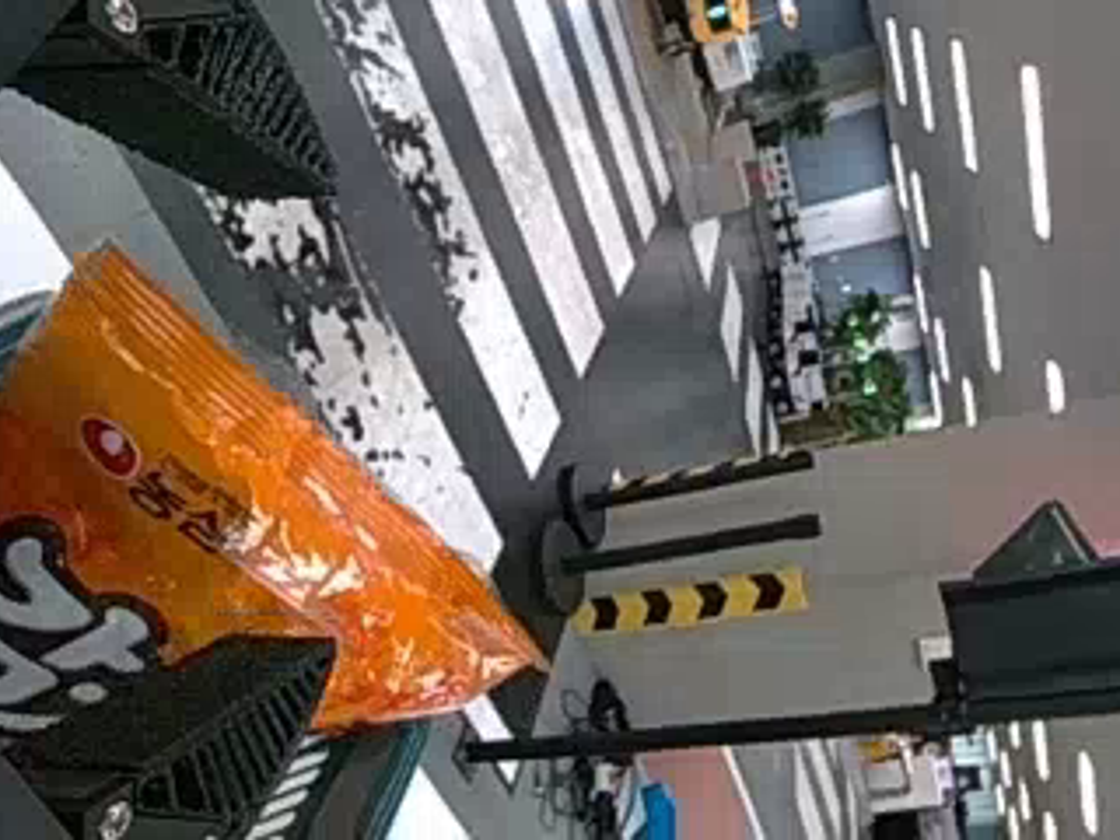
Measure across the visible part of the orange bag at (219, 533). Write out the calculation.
Physical span ≈ 14.7 cm
Edge pixels: (19, 358), (424, 713)
Span in pixels = √((424 - 19)² + (713 - 358)²) = 539 px
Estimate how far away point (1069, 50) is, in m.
4.485
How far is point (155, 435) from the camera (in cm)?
16.7
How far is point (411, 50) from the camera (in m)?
2.344
